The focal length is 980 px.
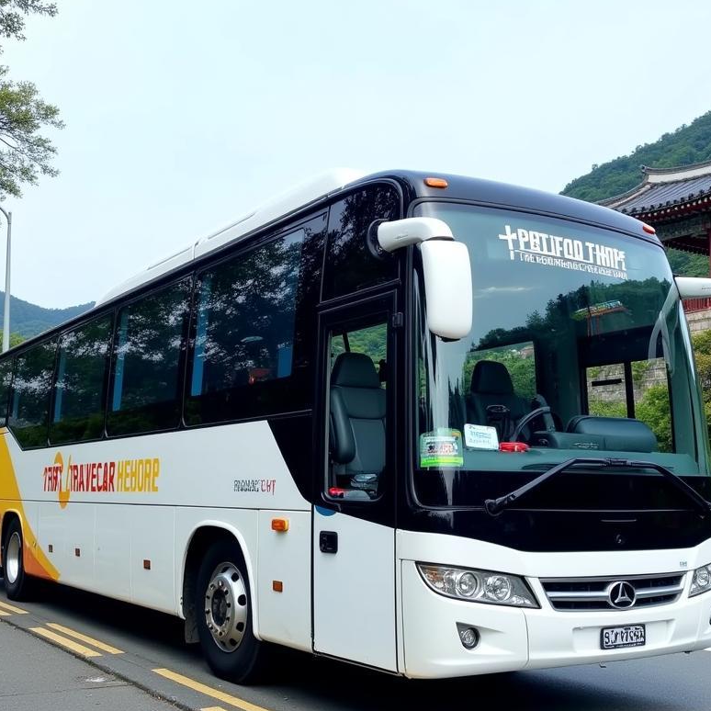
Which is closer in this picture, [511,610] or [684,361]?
[511,610]

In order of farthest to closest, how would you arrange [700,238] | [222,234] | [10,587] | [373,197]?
[700,238] → [10,587] → [222,234] → [373,197]

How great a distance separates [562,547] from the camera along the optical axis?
5.14 meters

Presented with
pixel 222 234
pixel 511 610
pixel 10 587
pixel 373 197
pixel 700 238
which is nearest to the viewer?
pixel 511 610

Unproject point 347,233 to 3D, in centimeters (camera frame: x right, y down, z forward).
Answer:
(-5, -75, 604)

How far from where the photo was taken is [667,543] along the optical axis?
5.58m

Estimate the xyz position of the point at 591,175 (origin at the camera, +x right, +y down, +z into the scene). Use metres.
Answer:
(15.12, -11.52, 62.86)

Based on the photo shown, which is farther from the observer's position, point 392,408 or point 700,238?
point 700,238

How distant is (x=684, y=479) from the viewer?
227 inches

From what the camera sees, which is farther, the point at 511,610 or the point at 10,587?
the point at 10,587

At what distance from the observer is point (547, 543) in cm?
509

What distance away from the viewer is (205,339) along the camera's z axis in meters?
7.63

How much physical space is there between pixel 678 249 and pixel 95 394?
27539 mm

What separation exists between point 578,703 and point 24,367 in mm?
8785

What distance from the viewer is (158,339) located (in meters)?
8.50

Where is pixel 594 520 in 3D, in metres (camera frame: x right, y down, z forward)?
(1.29, 0.89, 5.26)

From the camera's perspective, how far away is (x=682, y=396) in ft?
20.1

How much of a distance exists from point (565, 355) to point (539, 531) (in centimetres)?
133

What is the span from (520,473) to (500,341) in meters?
0.80

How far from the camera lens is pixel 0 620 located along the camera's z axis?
10.5 m

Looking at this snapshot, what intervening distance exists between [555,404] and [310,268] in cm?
179

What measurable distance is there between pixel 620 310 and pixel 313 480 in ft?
7.17

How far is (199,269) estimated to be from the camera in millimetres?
8006
